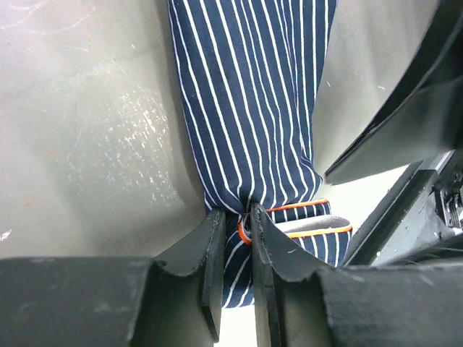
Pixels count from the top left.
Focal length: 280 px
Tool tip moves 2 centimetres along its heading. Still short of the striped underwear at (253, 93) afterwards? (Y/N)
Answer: Y
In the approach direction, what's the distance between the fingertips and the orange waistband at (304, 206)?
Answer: 0.8 centimetres
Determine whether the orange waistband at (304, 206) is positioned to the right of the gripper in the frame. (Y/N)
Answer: Y
